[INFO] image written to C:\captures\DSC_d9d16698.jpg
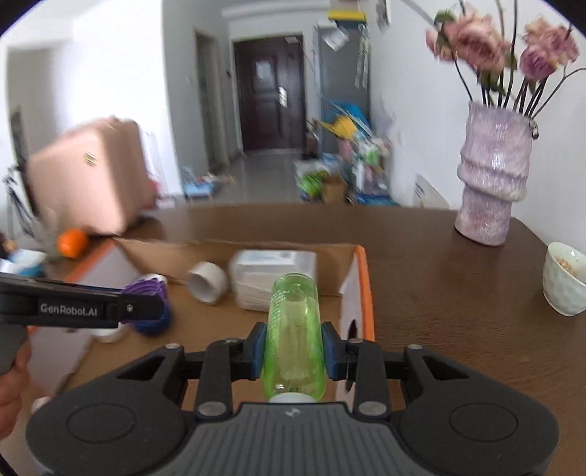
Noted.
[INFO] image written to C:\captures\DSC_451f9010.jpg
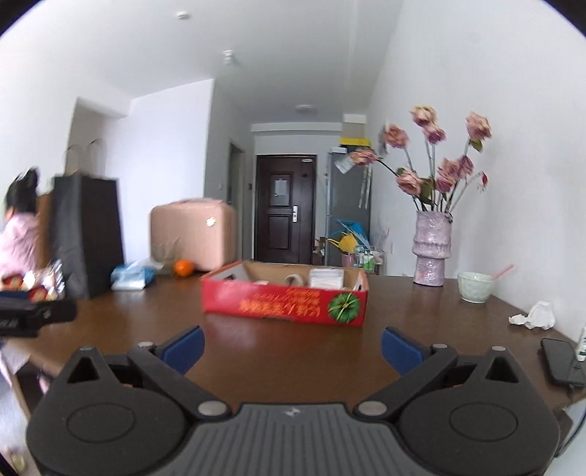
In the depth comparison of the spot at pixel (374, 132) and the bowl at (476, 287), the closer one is the bowl at (476, 287).
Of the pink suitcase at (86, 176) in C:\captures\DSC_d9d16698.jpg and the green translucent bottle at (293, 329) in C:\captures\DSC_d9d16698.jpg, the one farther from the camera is the pink suitcase.
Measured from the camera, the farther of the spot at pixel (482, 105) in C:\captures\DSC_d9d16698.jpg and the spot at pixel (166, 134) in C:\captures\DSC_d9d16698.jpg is the spot at pixel (166, 134) in C:\captures\DSC_d9d16698.jpg.
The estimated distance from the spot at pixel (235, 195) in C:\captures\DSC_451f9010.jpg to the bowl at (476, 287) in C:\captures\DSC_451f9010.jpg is 411.3 cm.
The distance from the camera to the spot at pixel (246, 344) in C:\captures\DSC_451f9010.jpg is 39.8 cm.
